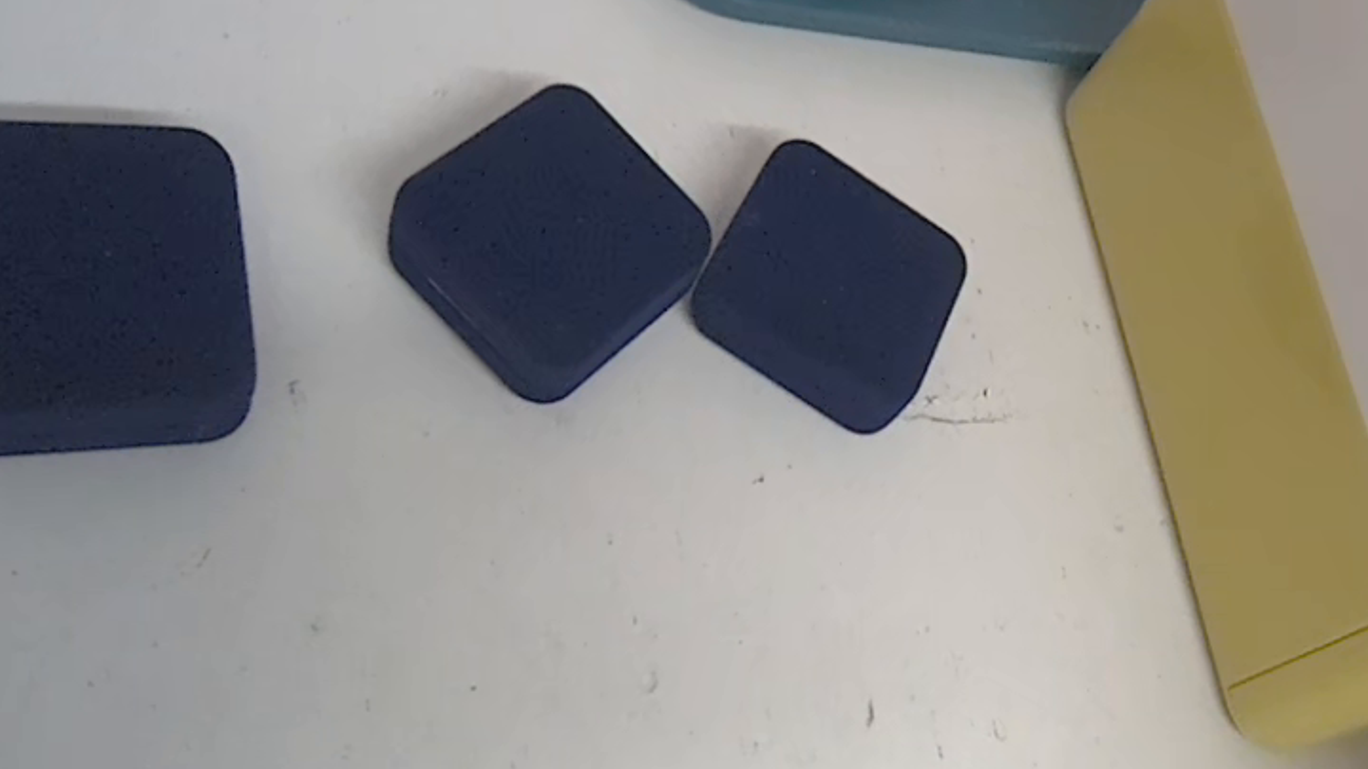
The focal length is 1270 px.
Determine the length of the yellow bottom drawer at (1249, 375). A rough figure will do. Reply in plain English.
7 inches, roughly.
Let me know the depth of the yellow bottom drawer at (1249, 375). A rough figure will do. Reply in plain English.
It's roughly 13 inches from the lens.
